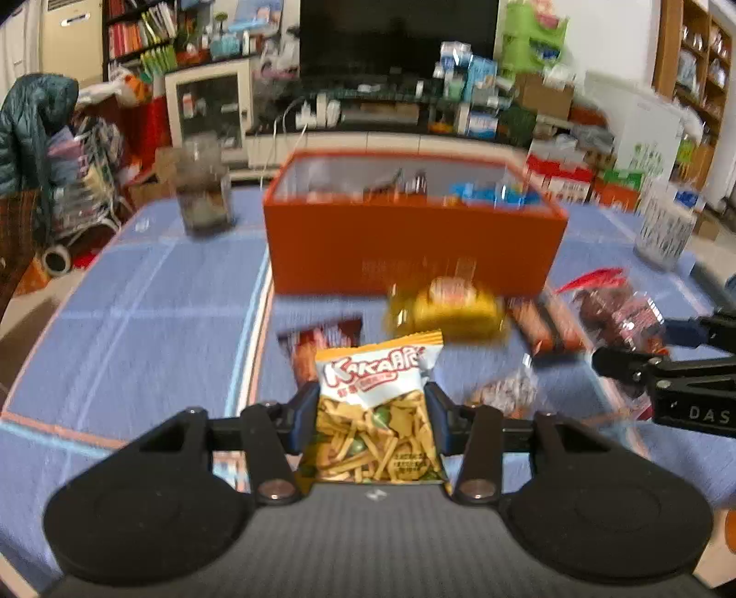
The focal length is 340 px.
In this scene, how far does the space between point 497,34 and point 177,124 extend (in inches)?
72.97

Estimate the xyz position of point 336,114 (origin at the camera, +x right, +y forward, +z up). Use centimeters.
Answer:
(-19.7, 137.1, 86.2)

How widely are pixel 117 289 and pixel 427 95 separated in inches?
60.22

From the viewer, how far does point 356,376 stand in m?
0.145

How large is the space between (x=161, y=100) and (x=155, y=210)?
1.324m

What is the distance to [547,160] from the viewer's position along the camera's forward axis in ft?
4.350

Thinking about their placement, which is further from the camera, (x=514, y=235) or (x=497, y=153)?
(x=497, y=153)

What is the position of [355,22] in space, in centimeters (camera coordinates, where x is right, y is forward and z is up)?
(-12.1, 127.1, 140.6)

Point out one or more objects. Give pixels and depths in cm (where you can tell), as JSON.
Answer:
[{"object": "dark red bag", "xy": [321, 344]}, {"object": "small packet", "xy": [505, 391], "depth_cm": 22.6}, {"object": "open orange box", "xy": [414, 244], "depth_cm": 29.7}, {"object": "yellow packet", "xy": [445, 307], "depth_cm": 27.8}, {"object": "brown bar", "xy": [538, 326], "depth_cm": 28.1}, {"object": "glass jar", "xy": [202, 188]}]

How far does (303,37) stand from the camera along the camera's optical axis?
131.3 cm

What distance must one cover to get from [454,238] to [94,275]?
464 millimetres

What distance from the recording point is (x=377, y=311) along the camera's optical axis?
1.061 ft

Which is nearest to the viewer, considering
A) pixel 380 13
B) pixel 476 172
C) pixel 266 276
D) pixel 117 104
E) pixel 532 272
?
pixel 532 272

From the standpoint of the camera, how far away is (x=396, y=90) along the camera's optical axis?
139.5cm

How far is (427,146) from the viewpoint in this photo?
1.431 m

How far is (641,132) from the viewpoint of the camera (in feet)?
4.262

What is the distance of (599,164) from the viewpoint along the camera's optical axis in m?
1.413

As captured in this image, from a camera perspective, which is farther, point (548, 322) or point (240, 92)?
point (240, 92)
